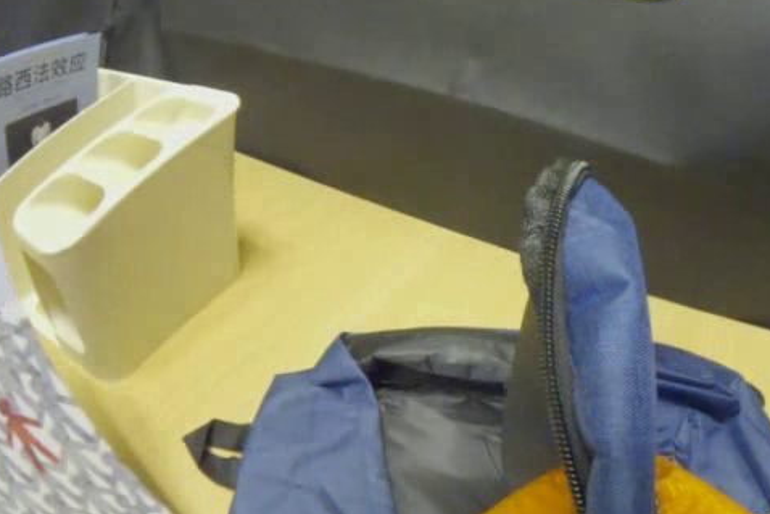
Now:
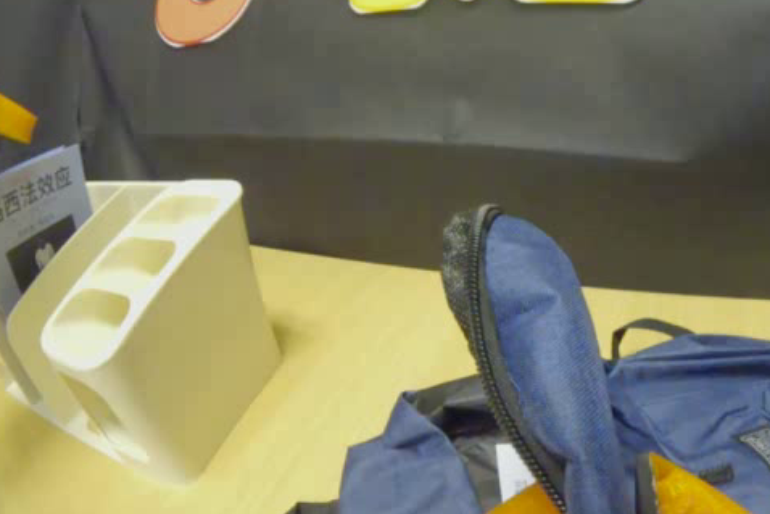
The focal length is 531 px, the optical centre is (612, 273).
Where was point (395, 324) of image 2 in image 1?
[356, 262]
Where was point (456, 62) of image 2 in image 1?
[479, 20]
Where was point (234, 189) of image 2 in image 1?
[232, 102]
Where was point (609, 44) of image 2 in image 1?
[630, 34]
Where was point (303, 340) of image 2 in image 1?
[264, 260]
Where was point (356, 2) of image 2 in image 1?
out of view
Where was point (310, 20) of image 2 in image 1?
out of view
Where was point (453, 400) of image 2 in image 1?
[386, 351]
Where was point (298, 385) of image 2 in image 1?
[246, 306]
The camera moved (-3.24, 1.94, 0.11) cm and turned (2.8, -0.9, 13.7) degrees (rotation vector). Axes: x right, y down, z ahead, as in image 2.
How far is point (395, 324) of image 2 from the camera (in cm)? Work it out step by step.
Same point in image 1: (356, 262)
Lens distortion: too large to triangulate
Depth by eye ≈ 51.8 cm
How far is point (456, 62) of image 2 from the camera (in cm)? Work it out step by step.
Same point in image 1: (479, 20)
Lens distortion: too large to triangulate
Depth by eye ≈ 51.6 cm
